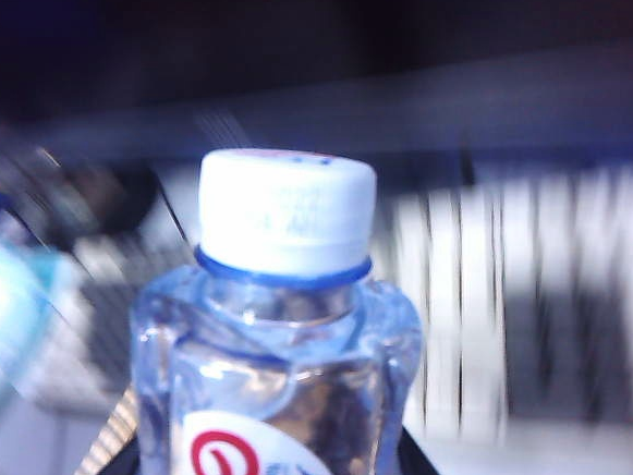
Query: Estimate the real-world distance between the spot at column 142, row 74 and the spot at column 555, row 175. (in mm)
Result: 242 mm
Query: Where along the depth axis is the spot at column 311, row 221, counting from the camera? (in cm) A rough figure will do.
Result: 8 cm
